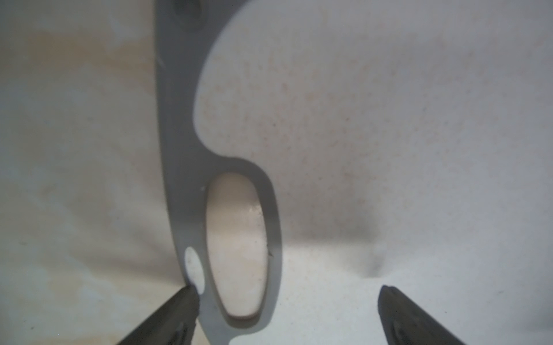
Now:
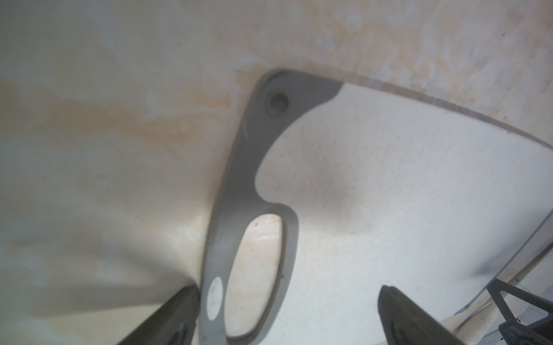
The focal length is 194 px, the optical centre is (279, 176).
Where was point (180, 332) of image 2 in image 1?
on the gripper
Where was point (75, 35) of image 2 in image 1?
out of view
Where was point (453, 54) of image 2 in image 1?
out of view
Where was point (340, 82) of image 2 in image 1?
out of view
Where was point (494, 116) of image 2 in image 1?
out of view
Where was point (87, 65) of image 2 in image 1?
out of view
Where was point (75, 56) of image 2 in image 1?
out of view
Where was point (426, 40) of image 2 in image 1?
out of view
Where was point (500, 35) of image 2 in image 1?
out of view
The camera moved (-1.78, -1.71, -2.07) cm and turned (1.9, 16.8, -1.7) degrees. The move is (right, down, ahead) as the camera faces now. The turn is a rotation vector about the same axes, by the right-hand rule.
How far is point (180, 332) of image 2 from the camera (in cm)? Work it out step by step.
Match in image 1: it moves with the camera, so can't triangulate
Estimated depth ~ 7.8 cm
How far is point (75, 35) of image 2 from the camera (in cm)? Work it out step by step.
Match in image 1: out of view, so can't triangulate
Estimated depth ~ 4.5 cm
